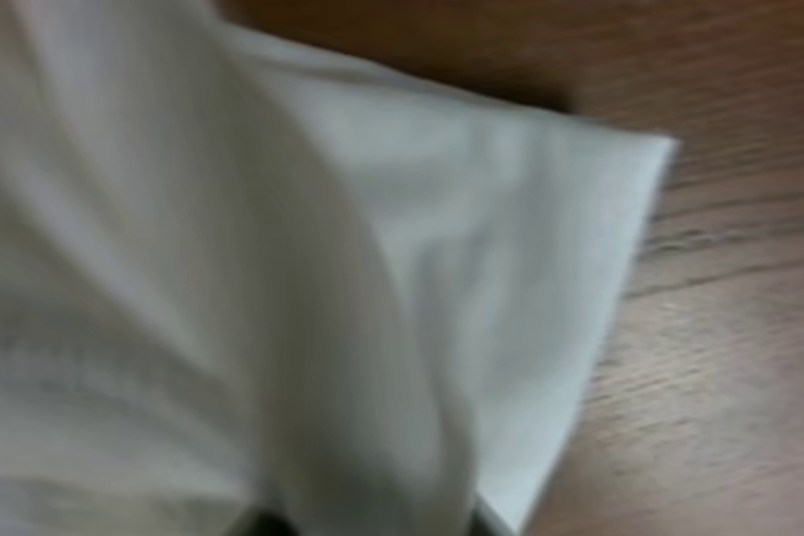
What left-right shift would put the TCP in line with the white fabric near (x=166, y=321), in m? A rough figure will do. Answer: Something like 0.04 m to the left.
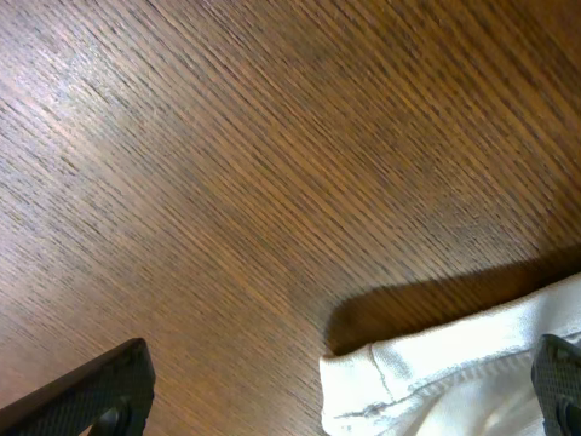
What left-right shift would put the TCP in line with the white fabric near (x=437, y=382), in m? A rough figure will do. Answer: Something like 0.03 m to the right.
